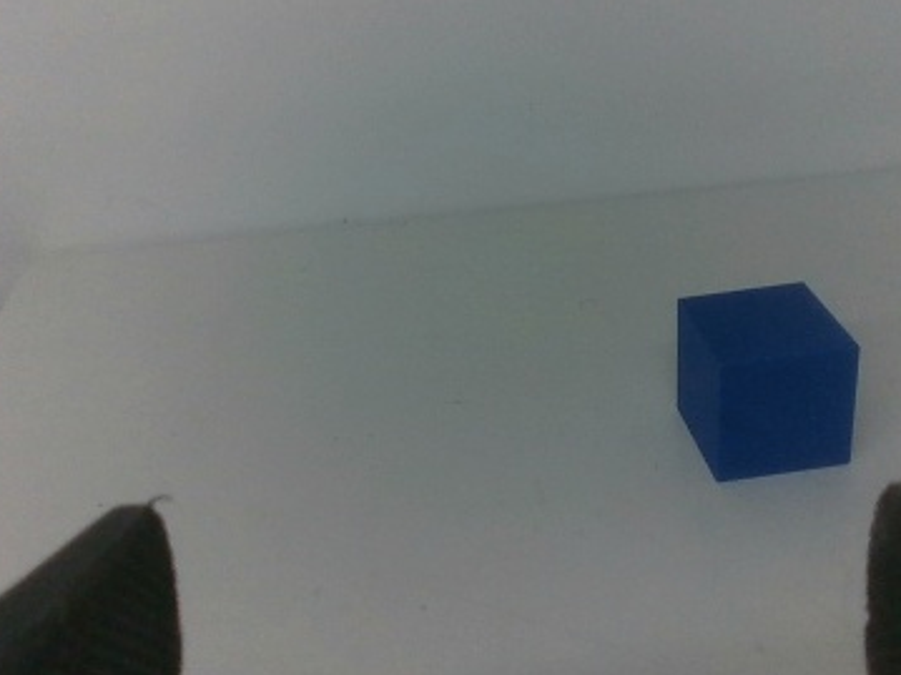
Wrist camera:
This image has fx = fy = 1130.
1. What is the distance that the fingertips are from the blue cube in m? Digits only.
0.290
